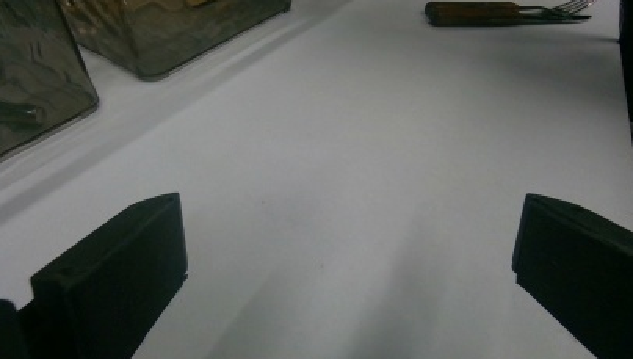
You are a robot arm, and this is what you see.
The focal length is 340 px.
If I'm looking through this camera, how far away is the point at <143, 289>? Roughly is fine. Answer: 7 centimetres
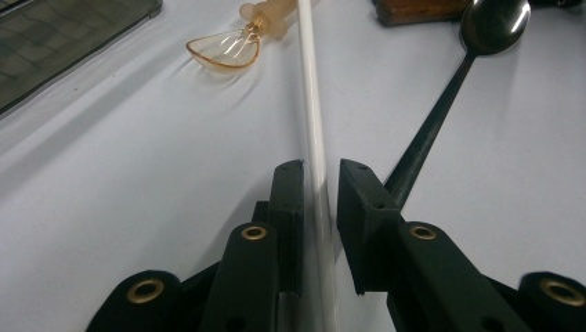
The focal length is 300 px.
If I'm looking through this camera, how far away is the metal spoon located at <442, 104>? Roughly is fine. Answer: 15 centimetres
